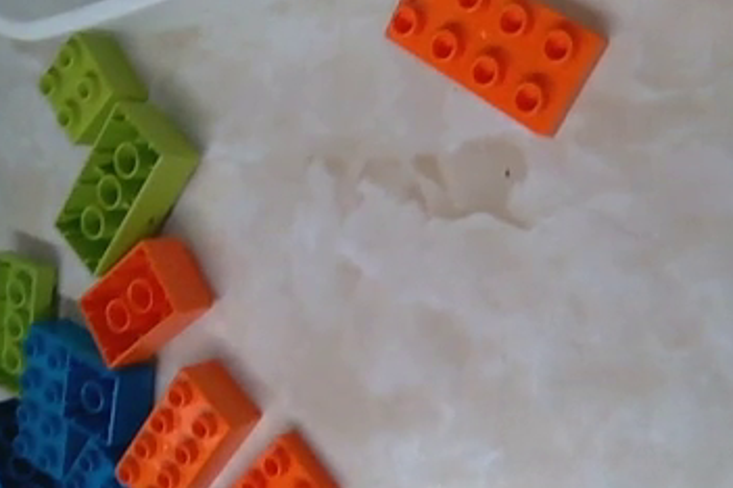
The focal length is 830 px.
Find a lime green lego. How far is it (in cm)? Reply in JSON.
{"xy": [136, 172], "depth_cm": 30.7}
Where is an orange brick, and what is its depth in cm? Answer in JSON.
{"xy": [205, 416], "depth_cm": 30.7}
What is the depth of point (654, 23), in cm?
22.6
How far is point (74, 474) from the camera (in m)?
0.356
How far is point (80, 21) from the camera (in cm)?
24.9
